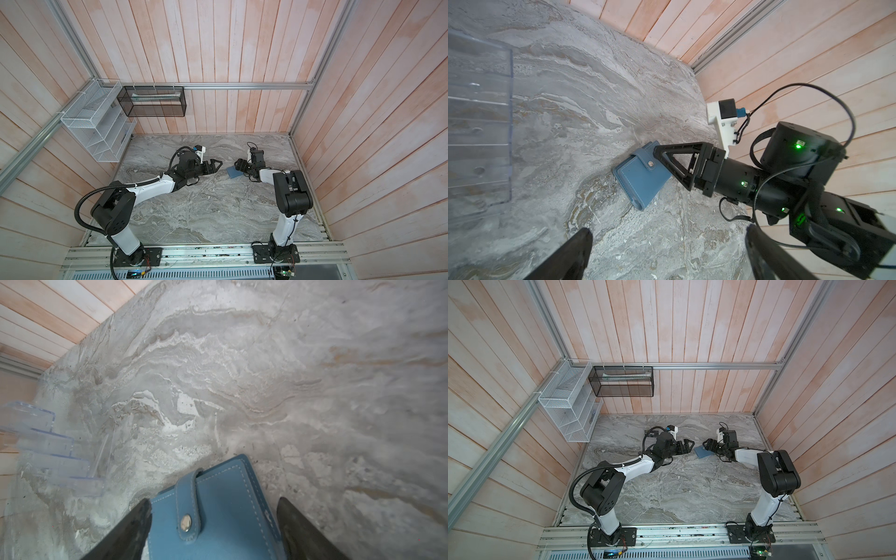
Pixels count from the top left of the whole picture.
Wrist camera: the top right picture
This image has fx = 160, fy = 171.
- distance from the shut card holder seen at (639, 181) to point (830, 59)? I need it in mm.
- 611 mm
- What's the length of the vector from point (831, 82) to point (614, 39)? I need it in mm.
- 598 mm
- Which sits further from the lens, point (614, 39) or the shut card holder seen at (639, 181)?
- point (614, 39)
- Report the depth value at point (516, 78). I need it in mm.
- 200 mm
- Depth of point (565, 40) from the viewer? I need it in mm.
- 267 mm
